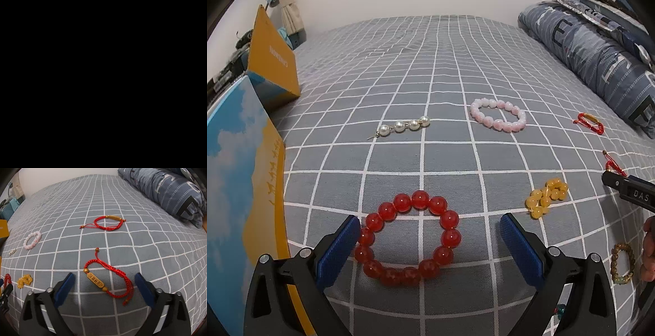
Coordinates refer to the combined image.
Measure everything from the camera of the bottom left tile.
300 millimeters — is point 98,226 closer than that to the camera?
yes
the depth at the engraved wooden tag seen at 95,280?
Along the camera's viewing axis, the engraved wooden tag seen at 95,280 is 4.2 inches out.
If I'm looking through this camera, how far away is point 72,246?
The camera sees point 72,246 at a depth of 5.5 inches.
